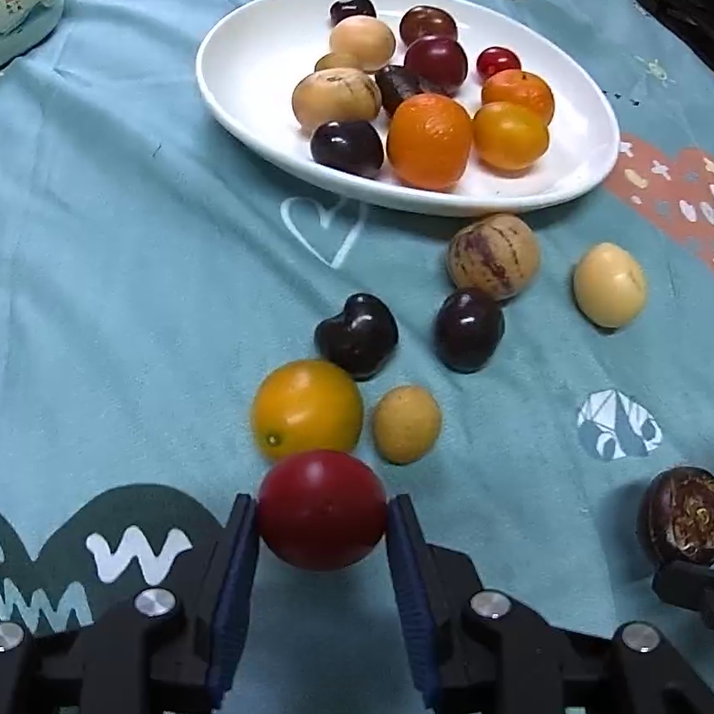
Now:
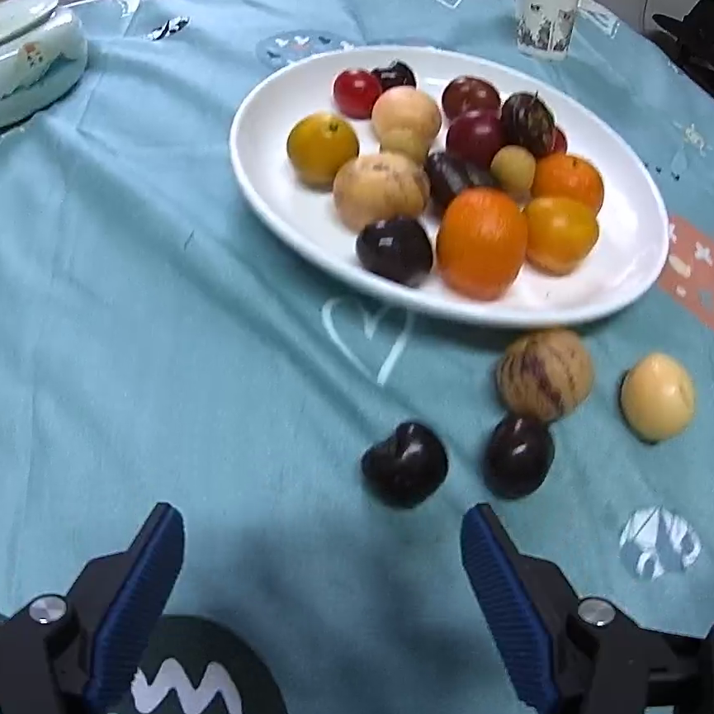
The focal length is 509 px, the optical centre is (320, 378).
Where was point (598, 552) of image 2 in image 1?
[556, 429]
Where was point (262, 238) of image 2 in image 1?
[226, 148]
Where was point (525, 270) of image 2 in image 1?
[474, 167]
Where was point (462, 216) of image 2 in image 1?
[408, 115]
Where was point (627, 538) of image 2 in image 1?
[585, 418]
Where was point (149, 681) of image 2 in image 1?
[113, 550]
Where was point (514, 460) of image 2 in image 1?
[462, 330]
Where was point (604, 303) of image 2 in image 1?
[552, 193]
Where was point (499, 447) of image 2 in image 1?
[447, 320]
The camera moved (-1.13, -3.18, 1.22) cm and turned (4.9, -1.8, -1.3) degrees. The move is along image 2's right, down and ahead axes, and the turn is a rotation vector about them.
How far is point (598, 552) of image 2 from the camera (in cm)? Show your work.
In image 1: (556, 429)
Lens distortion: too large to triangulate
Estimated depth ≈ 17.7 cm
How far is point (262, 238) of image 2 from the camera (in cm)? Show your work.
In image 1: (226, 148)
Lens distortion: too large to triangulate
Estimated depth ≈ 24.7 cm
